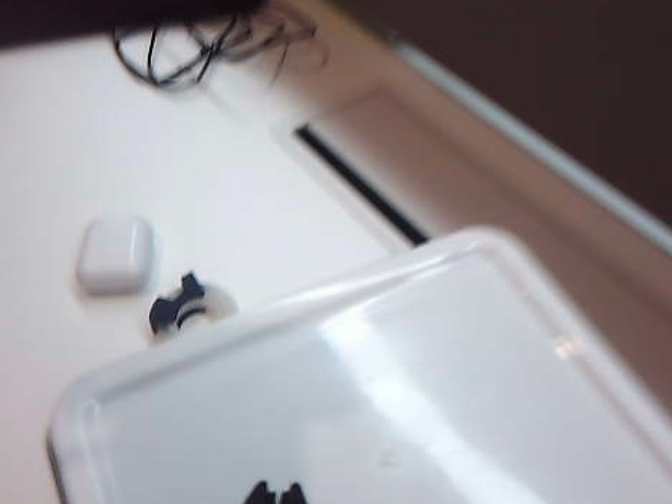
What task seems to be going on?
Perhaps moving a white tray-like object
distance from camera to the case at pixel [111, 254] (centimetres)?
41.0 centimeters
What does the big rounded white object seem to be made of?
It seems to be made of glossy plastic.
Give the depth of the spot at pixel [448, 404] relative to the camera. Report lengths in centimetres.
19.9 centimeters
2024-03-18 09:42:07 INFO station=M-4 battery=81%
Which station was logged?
The logged station was M-4.
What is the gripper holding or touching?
Possibly a shiny white tray or lid
